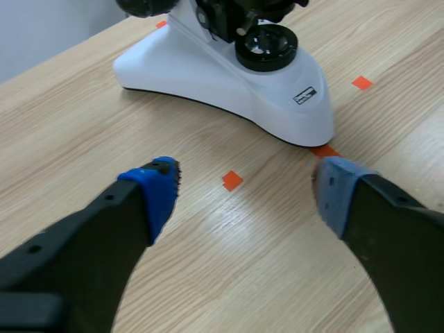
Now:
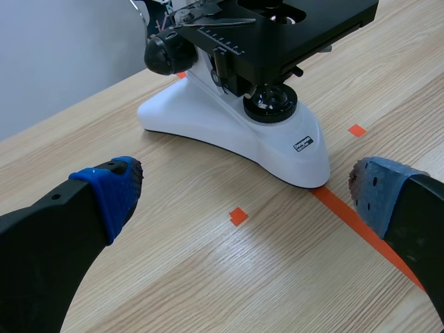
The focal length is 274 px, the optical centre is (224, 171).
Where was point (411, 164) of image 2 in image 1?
[423, 118]
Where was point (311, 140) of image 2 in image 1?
[314, 91]
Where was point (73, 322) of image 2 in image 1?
hidden
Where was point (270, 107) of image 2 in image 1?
[267, 52]
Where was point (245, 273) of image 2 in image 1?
[241, 243]
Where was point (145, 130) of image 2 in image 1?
[124, 89]
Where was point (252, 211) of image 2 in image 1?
[248, 174]
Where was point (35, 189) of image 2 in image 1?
[1, 159]
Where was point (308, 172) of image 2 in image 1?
[310, 128]
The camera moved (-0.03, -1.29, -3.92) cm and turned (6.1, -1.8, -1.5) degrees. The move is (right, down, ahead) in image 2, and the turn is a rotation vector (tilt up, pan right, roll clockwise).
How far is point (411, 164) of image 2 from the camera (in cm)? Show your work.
In image 1: (423, 118)
Lens distortion: small
Without the rotation = (423, 118) rotated by (-6.1, 1.8, 1.5) degrees = (435, 152)
Shift in x = 435 - 411 = 24 px
Pixels from centre = 435 - 224 = 211 px
Depth = (focal length * move right - pixels from centre * move ahead) / shift = (274 * (-0.03) - 211 * (-3.92)) / 24 = (-8.22 - (-827.12)) / 24 = 818.9 / 24 = 34.1 cm
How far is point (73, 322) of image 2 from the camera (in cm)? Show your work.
In image 1: hidden, so can't triangulate
Depth by eye ≈ 28.7 cm
